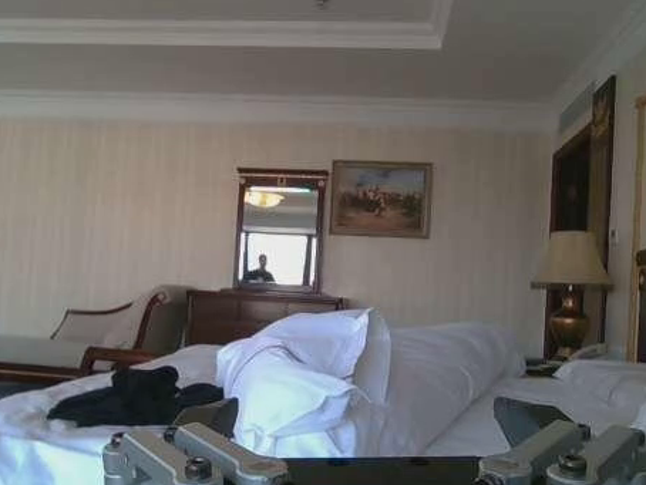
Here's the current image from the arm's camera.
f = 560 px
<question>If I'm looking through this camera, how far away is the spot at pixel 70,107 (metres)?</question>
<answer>4.828</answer>
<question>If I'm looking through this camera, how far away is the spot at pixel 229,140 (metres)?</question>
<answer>4.652</answer>
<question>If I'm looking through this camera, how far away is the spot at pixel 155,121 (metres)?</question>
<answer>4.735</answer>
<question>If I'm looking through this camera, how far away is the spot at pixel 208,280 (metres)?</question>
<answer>4.548</answer>
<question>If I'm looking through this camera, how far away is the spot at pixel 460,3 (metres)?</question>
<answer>3.027</answer>
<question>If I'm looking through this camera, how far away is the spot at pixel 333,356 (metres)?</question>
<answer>1.017</answer>
